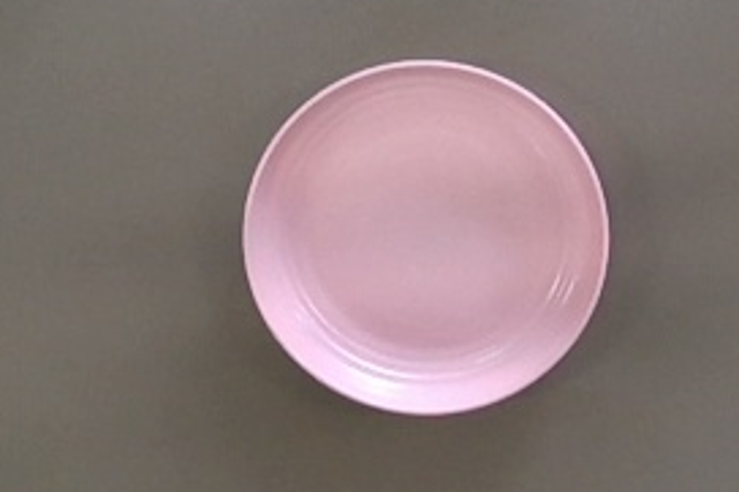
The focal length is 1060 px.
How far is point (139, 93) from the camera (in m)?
0.586
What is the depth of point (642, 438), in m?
0.610
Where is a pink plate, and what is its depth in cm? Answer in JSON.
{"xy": [425, 202], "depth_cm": 59.0}
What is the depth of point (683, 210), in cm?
58.7
